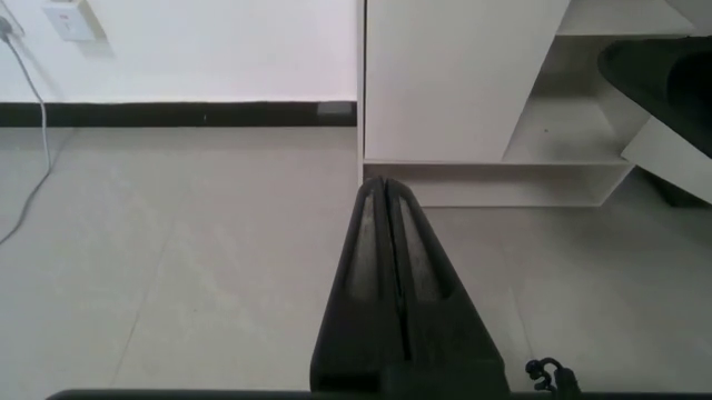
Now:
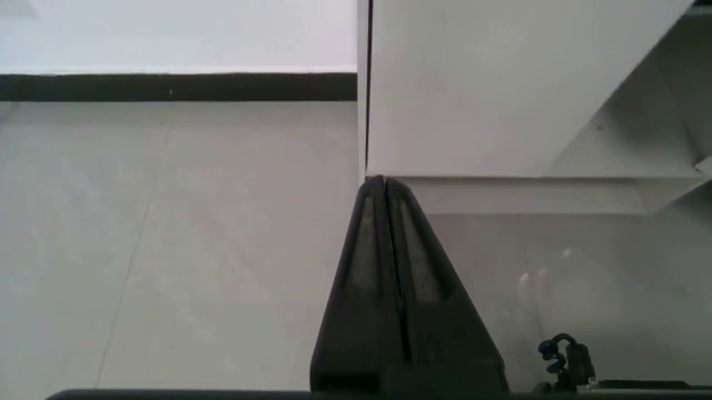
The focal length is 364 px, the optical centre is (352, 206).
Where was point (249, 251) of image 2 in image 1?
[267, 235]
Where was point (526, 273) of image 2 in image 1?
[500, 251]
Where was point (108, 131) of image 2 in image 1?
[151, 148]
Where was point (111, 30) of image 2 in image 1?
[167, 67]
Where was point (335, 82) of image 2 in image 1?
[339, 110]
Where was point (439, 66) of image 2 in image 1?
[413, 63]
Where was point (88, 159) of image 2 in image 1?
[133, 168]
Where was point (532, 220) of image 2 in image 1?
[503, 211]
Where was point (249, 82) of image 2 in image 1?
[269, 110]
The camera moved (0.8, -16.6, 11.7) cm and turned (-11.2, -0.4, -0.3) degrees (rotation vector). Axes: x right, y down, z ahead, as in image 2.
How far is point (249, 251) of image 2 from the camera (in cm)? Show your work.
In image 1: (267, 235)
Lens distortion: small
Without the rotation = (267, 235) rotated by (11.2, 0.4, 0.3) degrees = (269, 163)
Shift in y = 163 - 251 = -88 px
Pixels from centre = 163 - 206 = -43 px
Depth = (focal length × move down - pixels from centre × move ahead) / shift = (364 × (-16.6) - (-43) × 11.7) / (-88) = (-6042.4 - (-503.1)) / (-88) = -5539.3 / (-88) = 62.9 cm
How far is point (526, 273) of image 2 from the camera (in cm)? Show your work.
In image 1: (500, 251)
Lens distortion: small
Without the rotation = (500, 251) rotated by (11.2, 0.4, 0.3) degrees = (502, 180)
Shift in y = 180 - 273 = -93 px
Pixels from centre = 180 - 206 = -26 px
Depth = (focal length × move down - pixels from centre × move ahead) / shift = (364 × (-16.6) - (-26) × 11.7) / (-93) = (-6042.4 - (-304.2)) / (-93) = -5738.2 / (-93) = 61.7 cm
